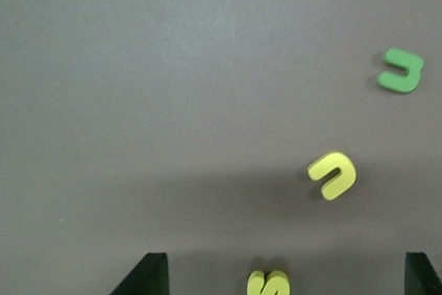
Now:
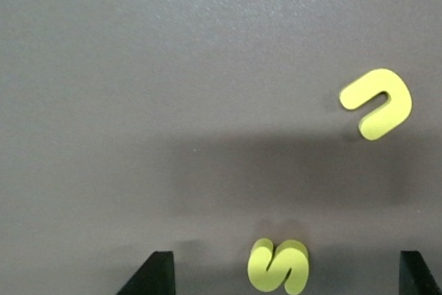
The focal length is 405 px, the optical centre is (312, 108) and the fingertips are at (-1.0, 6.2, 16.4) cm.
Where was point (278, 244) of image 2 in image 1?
[268, 273]
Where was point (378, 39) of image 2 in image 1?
[332, 130]
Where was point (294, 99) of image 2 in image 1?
[277, 172]
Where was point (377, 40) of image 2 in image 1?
[332, 130]
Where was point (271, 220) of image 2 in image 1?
[262, 257]
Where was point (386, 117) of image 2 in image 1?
[339, 185]
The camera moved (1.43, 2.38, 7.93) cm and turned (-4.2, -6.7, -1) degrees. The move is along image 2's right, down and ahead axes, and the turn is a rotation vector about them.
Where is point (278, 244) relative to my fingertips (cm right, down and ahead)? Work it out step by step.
Same point in image 1: (268, 273)
Lens distortion: small
With the camera's turn undone = (268, 273) rotated by (4.2, 6.7, 1) degrees = (314, 238)
Parallax in x = 314 - 278 = 36 px
Pixels from centre = 314 - 312 = 2 px
Depth = (focal length * move right - pixels from centre * move ahead) / parallax = (405 * 1.43 - 2 * 7.93) / 36 = (579.15 - 15.86) / 36 = 563.29 / 36 = 15.6 cm
Right of the camera = (x - centre x) * depth / focal length = (278 - 312) * 15.6 / 405 = -1.3 cm
Down from the camera = (y - centre y) * depth / focal length = (244 - 108) * 15.6 / 405 = 5.2 cm
Offset = (right, down, depth) - fingertips = (-1.3, 5.2, 15.6) - (-1.0, 6.2, 16.4) = (-0.3, -1.0, -0.8) cm
Between the fingers? maybe
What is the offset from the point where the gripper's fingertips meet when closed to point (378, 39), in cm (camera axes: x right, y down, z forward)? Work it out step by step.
Same point in image 1: (332, 130)
Lens distortion: small
With the camera's turn undone = (332, 130) rotated by (4.2, 6.7, 1) degrees = (380, 101)
Parallax in y = 101 - 39 = 62 px
Pixels from centre = 101 - 108 = -7 px
Depth = (focal length * move down - pixels from centre * move ahead) / parallax = (405 * 2.38 - (-7) * 7.93) / 62 = (963.9 - (-55.51)) / 62 = 1019.41 / 62 = 16.4 cm
Right of the camera = (x - centre x) * depth / focal length = (378 - 312) * 16.4 / 405 = 2.7 cm
Down from the camera = (y - centre y) * depth / focal length = (39 - 108) * 16.4 / 405 = -2.8 cm
Offset = (right, down, depth) - fingertips = (2.7, -2.8, 16.4) - (-1.0, 6.2, 16.4) = (3.7, -9.0, 0.0) cm
Between the fingers? no
